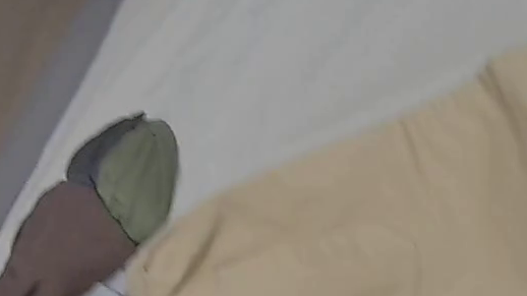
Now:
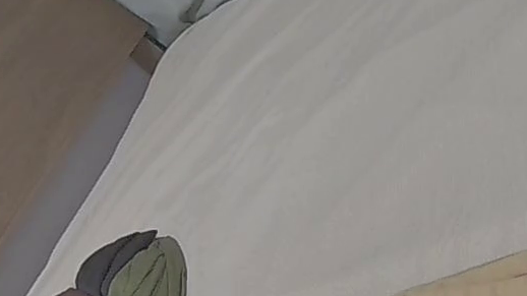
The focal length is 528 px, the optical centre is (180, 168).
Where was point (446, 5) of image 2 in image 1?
out of view
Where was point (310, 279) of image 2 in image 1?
[307, 129]
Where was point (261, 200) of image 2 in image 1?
[252, 66]
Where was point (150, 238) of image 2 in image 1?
[138, 120]
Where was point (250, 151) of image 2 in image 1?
[237, 23]
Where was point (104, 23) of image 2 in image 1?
out of view
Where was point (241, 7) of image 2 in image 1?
out of view
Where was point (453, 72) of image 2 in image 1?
out of view
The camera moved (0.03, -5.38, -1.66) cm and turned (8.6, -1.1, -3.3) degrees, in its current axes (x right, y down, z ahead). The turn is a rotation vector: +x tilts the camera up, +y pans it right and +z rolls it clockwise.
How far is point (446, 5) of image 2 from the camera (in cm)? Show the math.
Same point in image 1: out of view, so can't triangulate
Depth by eye ≈ 51.6 cm
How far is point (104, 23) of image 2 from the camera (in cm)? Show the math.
Same point in image 1: out of view, so can't triangulate
Depth by eye ≈ 143.7 cm
